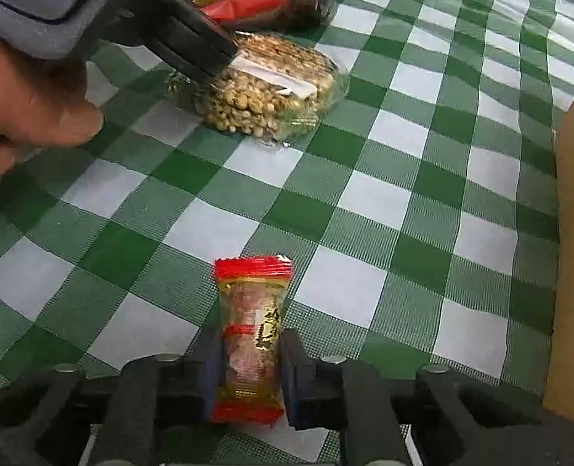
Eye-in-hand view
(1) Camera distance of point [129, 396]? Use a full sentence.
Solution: The depth of point [129, 396] is 0.077 m.
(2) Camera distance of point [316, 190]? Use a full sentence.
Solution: The depth of point [316, 190] is 0.235 m.
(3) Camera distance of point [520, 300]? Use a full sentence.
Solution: The depth of point [520, 300] is 0.207 m.
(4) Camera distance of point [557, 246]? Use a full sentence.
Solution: The depth of point [557, 246] is 0.227 m.
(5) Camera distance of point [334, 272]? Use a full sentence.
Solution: The depth of point [334, 272] is 0.207 m.
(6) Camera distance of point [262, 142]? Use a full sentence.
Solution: The depth of point [262, 142] is 0.253 m.
